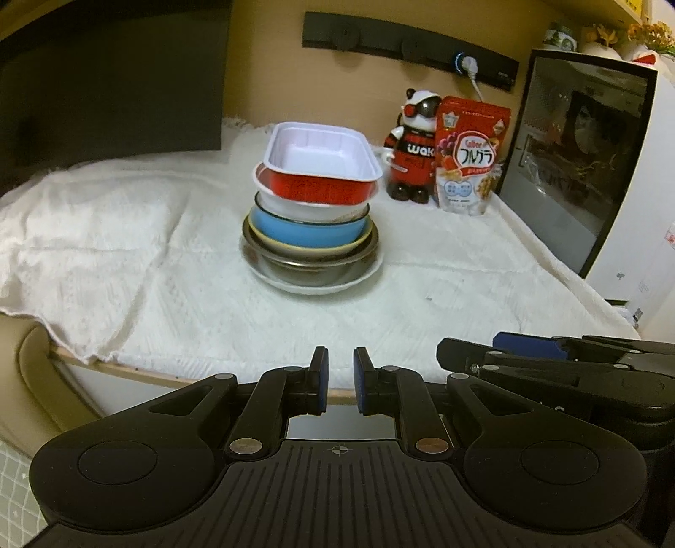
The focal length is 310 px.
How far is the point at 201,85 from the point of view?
1.572 ft

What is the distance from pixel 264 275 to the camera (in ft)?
1.166

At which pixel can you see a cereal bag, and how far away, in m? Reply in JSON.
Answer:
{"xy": [471, 155], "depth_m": 0.593}

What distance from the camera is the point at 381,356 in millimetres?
330

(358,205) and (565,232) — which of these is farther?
(565,232)

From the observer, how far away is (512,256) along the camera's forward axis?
0.530 meters

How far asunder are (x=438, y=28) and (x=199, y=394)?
30.28 inches

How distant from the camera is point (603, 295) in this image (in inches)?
16.66

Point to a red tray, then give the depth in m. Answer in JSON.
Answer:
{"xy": [322, 162], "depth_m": 0.393}

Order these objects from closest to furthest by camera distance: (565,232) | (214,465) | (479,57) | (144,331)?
(214,465) → (144,331) → (565,232) → (479,57)

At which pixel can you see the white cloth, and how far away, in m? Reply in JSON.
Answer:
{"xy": [126, 235], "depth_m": 0.421}

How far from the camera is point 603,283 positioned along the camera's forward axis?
408mm

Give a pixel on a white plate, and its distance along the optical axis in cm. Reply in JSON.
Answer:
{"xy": [320, 287], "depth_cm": 36.3}

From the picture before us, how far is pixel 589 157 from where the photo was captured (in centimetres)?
40.4

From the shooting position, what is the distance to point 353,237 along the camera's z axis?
0.363 m

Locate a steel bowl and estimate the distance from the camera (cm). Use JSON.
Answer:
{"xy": [304, 265], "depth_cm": 34.4}

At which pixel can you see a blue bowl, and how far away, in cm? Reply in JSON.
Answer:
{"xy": [304, 232], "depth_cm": 33.7}

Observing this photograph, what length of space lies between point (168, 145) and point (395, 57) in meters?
0.517

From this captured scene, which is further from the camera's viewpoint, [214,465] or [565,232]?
[565,232]

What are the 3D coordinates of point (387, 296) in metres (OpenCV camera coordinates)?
(0.062, 0.026, 0.403)

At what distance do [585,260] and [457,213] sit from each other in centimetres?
30.0

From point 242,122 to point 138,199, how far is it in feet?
0.981

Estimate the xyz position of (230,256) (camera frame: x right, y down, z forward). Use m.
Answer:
(-0.151, -0.028, 0.429)
